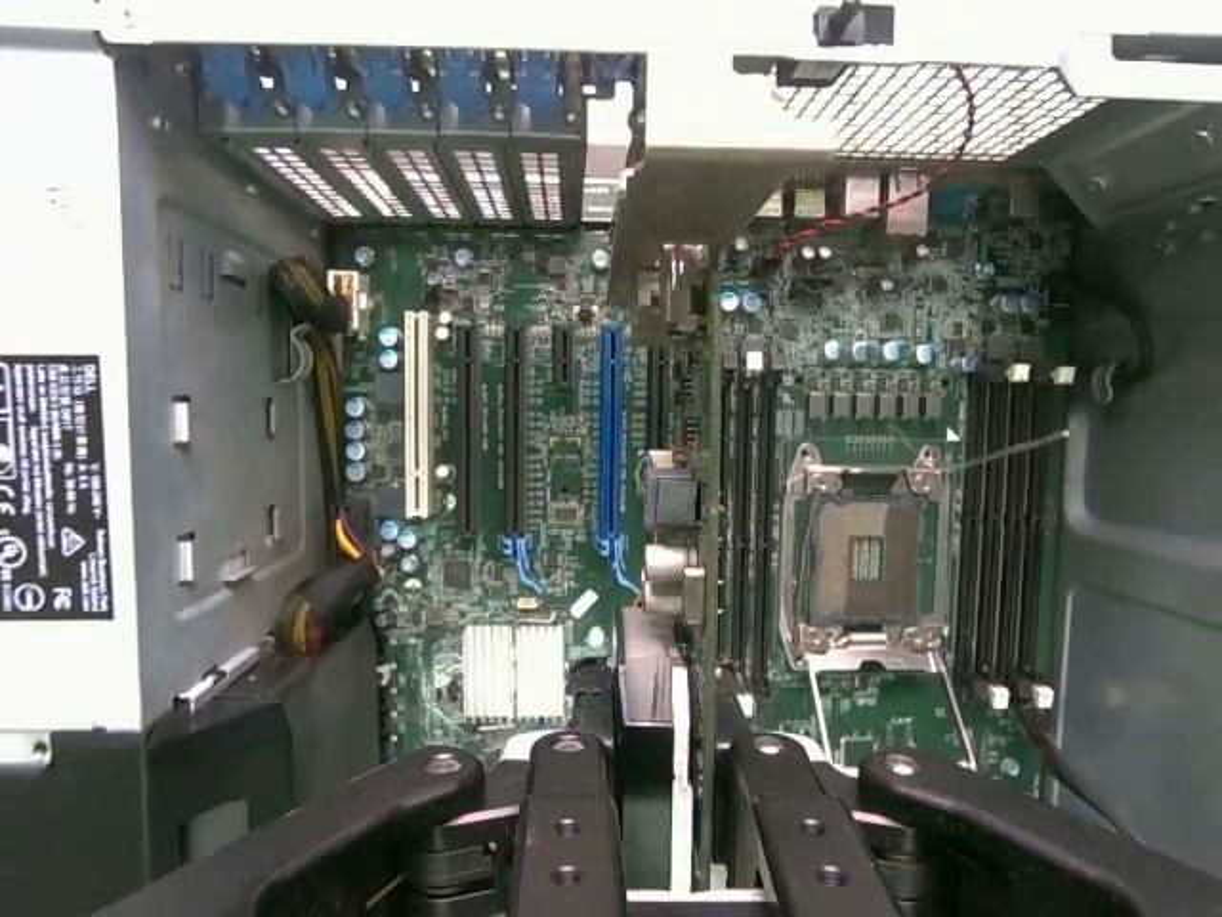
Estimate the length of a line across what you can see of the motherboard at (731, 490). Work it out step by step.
True span ≈ 31.6 cm
Edges: (350, 490), (1056, 490)
Apparent span = 1056 − 350 = 706 px
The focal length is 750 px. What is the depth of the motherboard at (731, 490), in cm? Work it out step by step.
Depth = focal length × true span ÷ apparent span = 750 × 31.6 ÷ 706 = 33.6 cm
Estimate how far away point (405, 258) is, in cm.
32.0
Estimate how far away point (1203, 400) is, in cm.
26.8
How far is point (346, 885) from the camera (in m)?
0.09
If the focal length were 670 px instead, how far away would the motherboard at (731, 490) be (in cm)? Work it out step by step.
Depth = focal length × true span ÷ apparent span = 670 × 31.6 ÷ 706 = 30.0 cm
